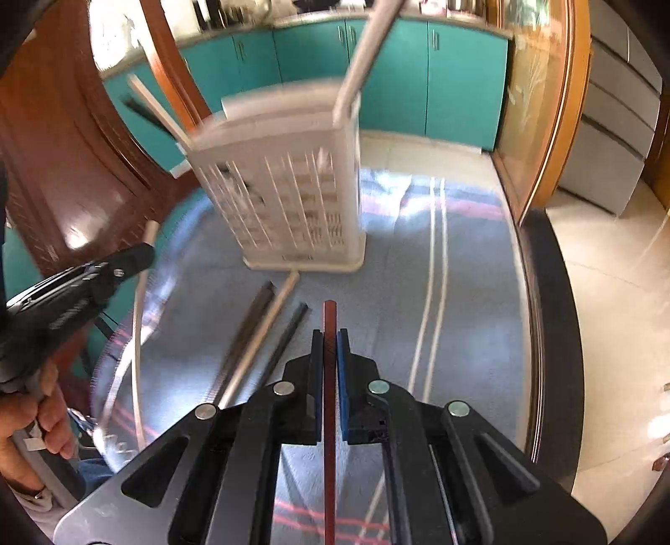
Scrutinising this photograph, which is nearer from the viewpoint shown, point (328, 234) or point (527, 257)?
point (328, 234)

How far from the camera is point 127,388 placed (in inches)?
7.44

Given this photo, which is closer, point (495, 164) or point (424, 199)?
point (424, 199)

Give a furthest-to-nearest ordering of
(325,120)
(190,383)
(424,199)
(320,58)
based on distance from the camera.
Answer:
1. (320,58)
2. (424,199)
3. (190,383)
4. (325,120)

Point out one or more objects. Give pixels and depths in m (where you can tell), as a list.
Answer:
- white slotted caddy [289, 184]: 0.191 m
- blue striped cloth [418, 268]: 0.241 m
- dark red stick [329, 318]
- grey handle [369, 55]: 0.096 m

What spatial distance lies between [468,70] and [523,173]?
0.610 meters

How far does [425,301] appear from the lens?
0.722 ft

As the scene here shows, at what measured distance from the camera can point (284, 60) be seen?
1.080 metres

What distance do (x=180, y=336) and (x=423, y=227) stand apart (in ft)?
0.931

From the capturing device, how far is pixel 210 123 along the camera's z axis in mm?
196

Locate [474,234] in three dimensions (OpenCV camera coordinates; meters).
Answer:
(0.155, -0.041, 0.247)

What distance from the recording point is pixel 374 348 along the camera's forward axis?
0.671ft

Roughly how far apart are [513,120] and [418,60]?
55.0cm

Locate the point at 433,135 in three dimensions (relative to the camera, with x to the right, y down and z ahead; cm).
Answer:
(57.6, -78.1, 123.8)

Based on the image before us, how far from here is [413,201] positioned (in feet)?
0.972

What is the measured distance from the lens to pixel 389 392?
0.073m

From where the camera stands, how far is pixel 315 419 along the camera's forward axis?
0.068 metres

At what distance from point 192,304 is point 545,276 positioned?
101.0cm
